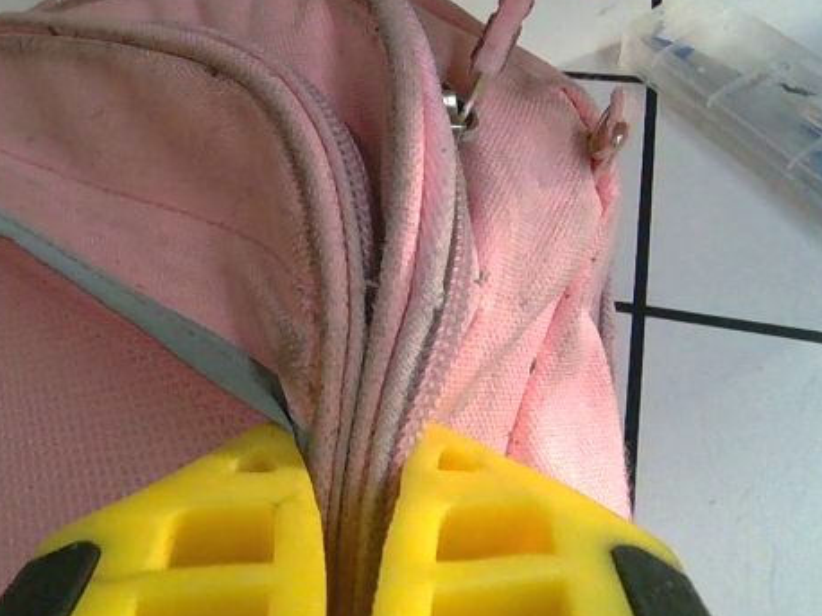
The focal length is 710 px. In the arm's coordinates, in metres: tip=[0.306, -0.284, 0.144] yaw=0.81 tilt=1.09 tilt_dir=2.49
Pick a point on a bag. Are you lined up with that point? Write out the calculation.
Bag: pixel (334, 290)
Going straight down, the gripper lands at: (328, 470)
Error right in the picture: about 0.005 m
Error up in the picture: about 0.016 m
Picture right, in the arm's axes = (cos(yaw), sin(yaw)) = (cos(0.81), sin(0.81)) = (0.689, 0.724)
Picture up, in the arm's axes = (-sin(yaw), cos(yaw)) = (-0.724, 0.689)
Move = error right * picture right + error up * picture up = 0.005 * (0.689, 0.724) + 0.016 * (-0.724, 0.689) = (-0.008, 0.015) m
Goal = tip + move = (0.306, -0.284) + (-0.008, 0.015) = (0.298, -0.269) m
Distance to move = sqrt((-0.008)^2 + 0.015^2) = 0.017 m
Lined up (within 0.02 m)? 0.017 < 0.02, so yes
